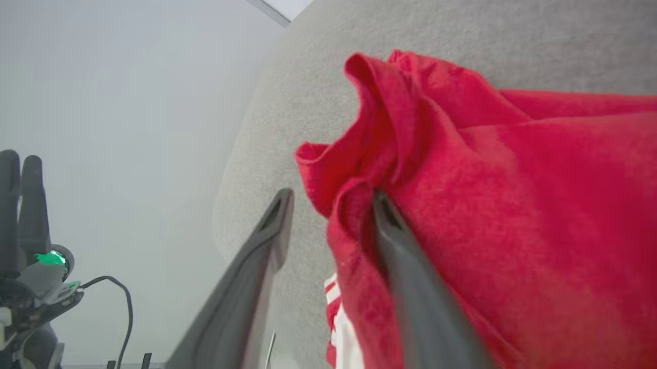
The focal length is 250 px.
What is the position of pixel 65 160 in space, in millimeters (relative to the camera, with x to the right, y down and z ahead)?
(-580, -48, 532)

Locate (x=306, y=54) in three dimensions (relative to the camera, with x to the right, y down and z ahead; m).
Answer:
(-0.027, -0.170, 0.330)

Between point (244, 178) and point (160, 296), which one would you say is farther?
point (160, 296)

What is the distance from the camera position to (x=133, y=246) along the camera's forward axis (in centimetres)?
63.6

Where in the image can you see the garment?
(487, 204)

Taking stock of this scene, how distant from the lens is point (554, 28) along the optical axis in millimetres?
112

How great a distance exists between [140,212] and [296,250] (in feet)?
1.984

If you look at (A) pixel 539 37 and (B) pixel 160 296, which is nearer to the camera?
(A) pixel 539 37

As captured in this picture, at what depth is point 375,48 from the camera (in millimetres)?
213

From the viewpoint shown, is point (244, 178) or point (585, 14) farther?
point (244, 178)

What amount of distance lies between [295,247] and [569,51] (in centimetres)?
20.8

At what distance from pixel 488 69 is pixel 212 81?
2.158 feet

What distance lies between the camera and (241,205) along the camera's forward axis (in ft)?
1.077

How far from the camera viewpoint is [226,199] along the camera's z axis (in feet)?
1.254

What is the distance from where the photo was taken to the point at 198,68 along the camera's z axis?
0.614 meters

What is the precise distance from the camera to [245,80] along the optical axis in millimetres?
674

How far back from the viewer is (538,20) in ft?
0.390

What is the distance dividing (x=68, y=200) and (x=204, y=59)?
459 mm
